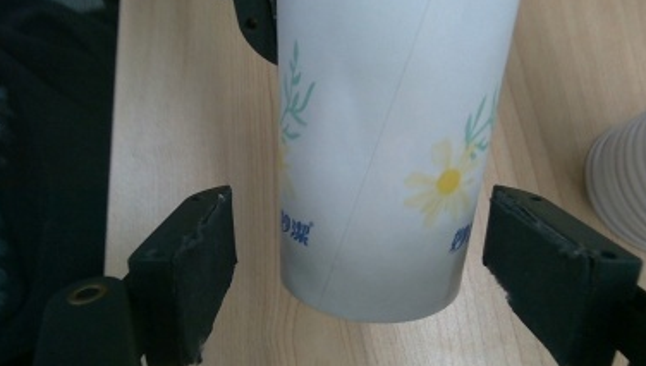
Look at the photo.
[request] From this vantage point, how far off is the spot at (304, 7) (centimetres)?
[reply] 8.0 centimetres
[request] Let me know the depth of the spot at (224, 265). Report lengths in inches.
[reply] 3.5 inches
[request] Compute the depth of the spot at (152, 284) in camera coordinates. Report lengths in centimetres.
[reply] 6.6 centimetres
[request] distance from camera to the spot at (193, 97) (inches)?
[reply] 8.1 inches
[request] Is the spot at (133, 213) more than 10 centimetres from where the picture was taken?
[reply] yep
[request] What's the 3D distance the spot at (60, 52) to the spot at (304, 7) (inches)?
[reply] 10.2 inches
